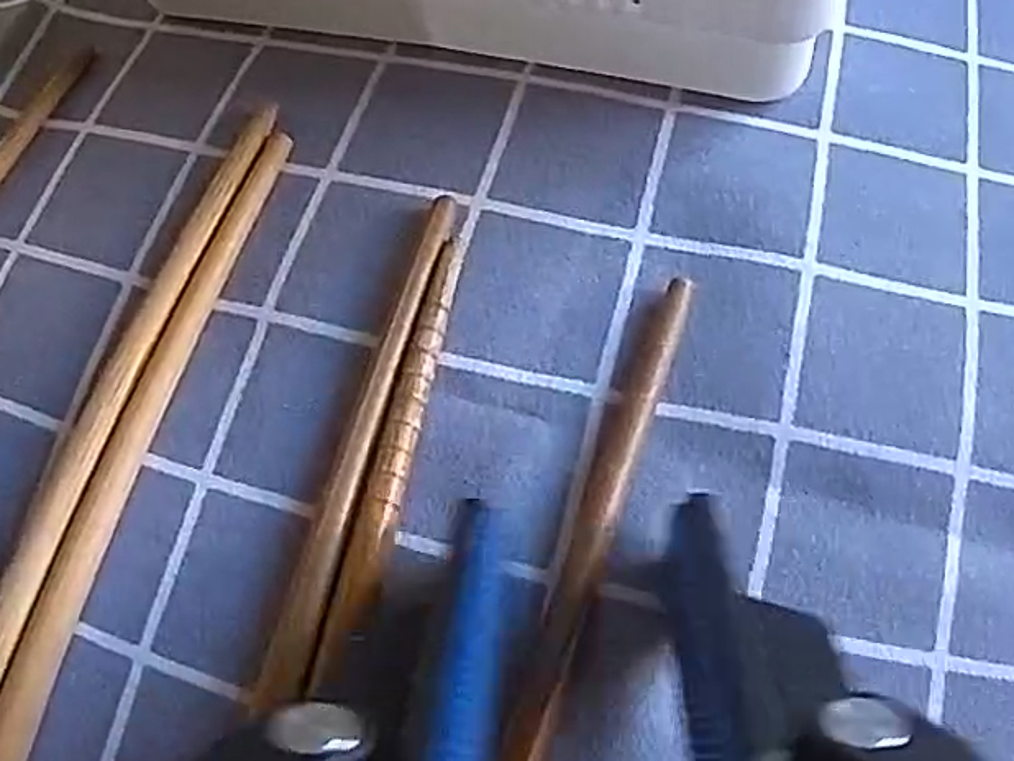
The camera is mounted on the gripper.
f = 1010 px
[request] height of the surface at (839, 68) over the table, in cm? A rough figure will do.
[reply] 0 centimetres
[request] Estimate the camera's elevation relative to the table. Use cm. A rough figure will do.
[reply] 13 centimetres
